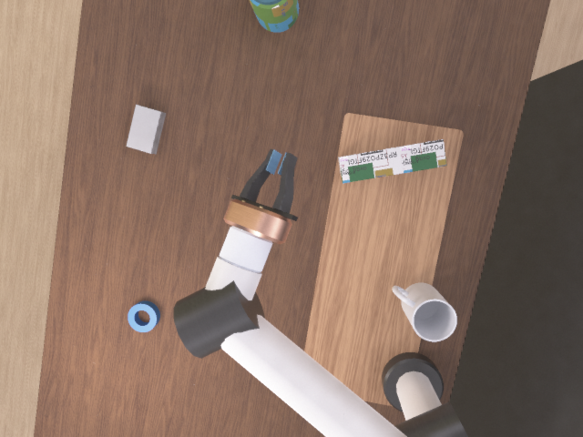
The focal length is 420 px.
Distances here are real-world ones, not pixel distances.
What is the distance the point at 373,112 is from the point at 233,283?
42.1cm

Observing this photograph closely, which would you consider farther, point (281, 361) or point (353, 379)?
point (353, 379)

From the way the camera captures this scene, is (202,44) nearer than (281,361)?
No

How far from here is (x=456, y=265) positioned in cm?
78.9

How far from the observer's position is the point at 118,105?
800mm

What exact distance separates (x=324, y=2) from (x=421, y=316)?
0.598m

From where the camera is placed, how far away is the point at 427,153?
730 mm

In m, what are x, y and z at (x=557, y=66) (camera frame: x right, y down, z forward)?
(0.962, -0.549, 1.537)

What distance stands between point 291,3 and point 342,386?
56.9 cm

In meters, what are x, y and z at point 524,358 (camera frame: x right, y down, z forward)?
(0.619, 0.372, 1.129)

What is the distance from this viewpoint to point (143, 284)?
840mm

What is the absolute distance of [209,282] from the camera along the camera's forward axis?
0.555 metres

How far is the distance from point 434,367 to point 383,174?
1.203 ft

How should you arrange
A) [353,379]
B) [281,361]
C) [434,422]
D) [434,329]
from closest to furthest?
[281,361] → [434,422] → [434,329] → [353,379]

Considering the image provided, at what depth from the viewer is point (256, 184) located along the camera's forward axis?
0.591 meters

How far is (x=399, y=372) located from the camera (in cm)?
78.3

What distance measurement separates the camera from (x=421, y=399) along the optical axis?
689mm

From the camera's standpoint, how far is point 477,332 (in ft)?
4.728

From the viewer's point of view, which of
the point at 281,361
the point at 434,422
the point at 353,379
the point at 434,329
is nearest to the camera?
the point at 281,361

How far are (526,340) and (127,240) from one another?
1.036 metres

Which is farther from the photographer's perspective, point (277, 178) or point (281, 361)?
point (277, 178)

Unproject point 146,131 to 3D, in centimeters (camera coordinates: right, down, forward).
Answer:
(-26.6, -15.9, 77.6)

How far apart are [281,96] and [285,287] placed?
0.359m
